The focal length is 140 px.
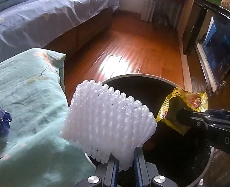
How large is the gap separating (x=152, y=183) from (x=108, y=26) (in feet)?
5.54

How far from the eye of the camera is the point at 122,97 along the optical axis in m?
0.12

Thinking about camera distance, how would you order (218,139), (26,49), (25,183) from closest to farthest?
1. (25,183)
2. (218,139)
3. (26,49)

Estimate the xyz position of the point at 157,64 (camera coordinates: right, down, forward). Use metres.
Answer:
(0.327, -0.232, 1.094)

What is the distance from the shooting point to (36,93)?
155mm

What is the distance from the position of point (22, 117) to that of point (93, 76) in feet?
2.65

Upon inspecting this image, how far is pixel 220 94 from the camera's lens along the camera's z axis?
476 mm

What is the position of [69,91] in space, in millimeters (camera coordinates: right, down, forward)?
(-266, -19, 824)

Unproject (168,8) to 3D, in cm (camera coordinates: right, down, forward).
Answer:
(73.3, -127.7, 174.9)

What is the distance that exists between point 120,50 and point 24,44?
0.86m

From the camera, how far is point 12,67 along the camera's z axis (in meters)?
0.19

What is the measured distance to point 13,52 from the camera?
419 millimetres

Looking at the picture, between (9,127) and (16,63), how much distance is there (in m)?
0.13

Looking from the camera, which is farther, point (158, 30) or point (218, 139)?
point (158, 30)

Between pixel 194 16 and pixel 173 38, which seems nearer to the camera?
pixel 194 16

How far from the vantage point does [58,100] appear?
5.87 inches

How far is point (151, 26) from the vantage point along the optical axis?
178.5 centimetres

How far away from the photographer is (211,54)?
66.7 cm

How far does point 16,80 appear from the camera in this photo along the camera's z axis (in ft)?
0.56

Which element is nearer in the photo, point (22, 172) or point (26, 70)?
point (22, 172)

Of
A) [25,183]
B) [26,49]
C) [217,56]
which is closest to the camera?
[25,183]

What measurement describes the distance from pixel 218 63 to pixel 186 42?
56.3cm

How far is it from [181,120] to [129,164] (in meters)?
0.09
